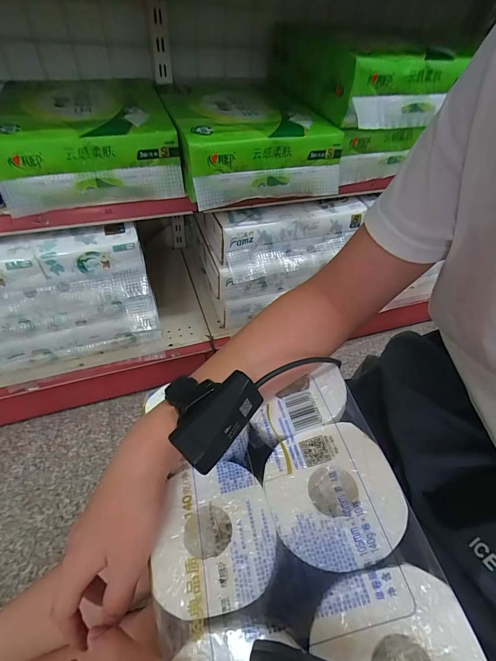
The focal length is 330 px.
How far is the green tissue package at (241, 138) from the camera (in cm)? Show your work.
Edge pixels: (179, 140), (343, 140)
True span: about 31.8 cm
Span in pixels = 343 - 179 = 164 px
Depth = focal length * true span / span in pixels = 330 * 31.8 / 164 = 64.0 cm
